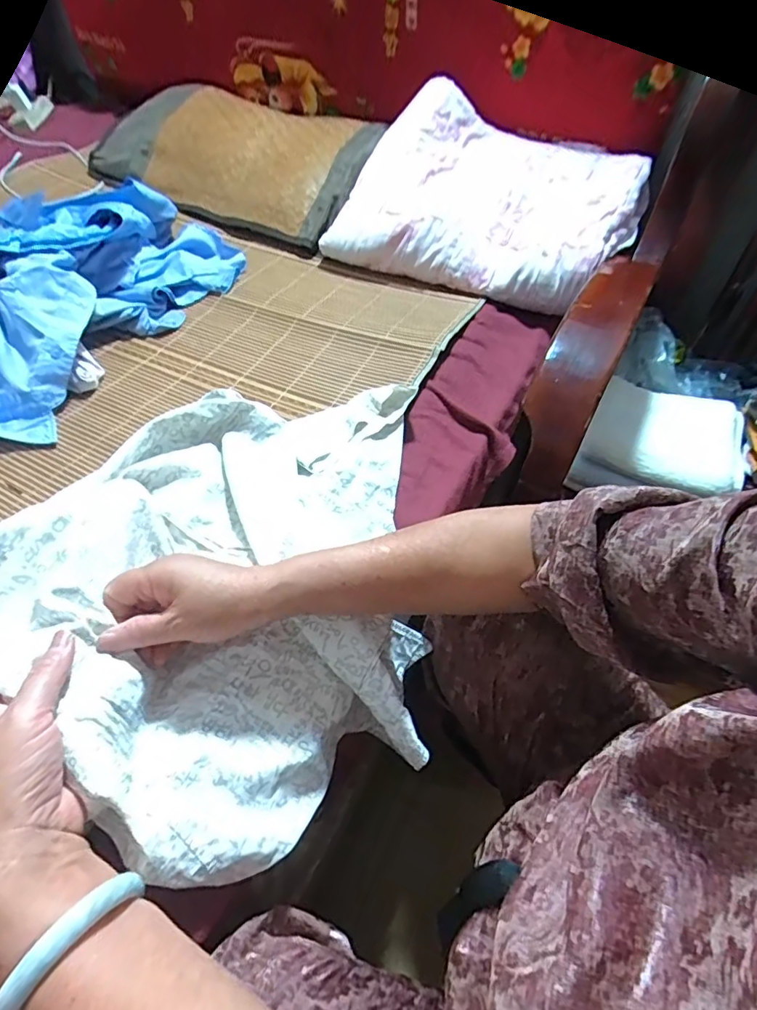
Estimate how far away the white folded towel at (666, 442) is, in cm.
68.8
